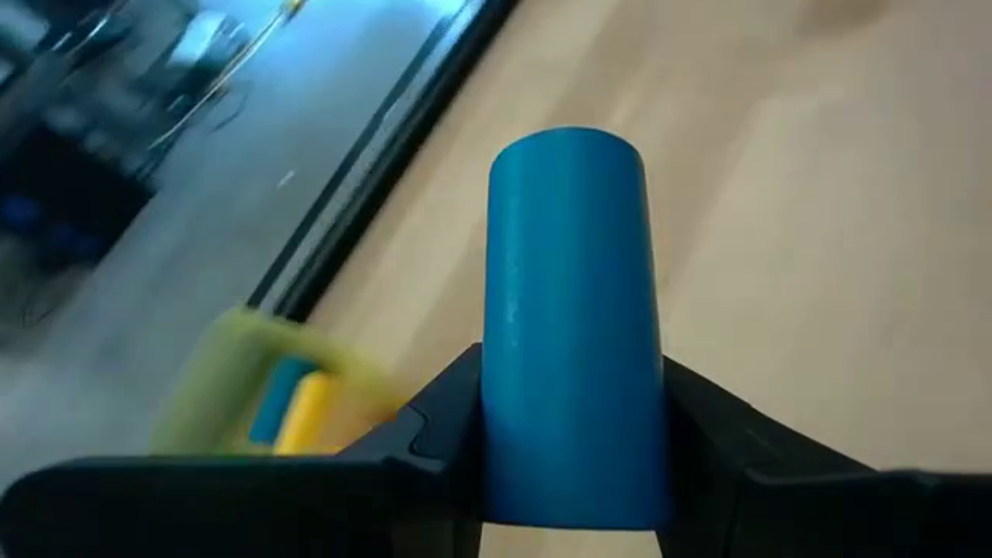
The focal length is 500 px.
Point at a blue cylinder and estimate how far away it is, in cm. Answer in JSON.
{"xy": [574, 397], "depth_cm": 7.4}
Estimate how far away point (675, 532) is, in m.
0.079
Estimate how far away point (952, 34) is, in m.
0.288
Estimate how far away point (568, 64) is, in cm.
40.2
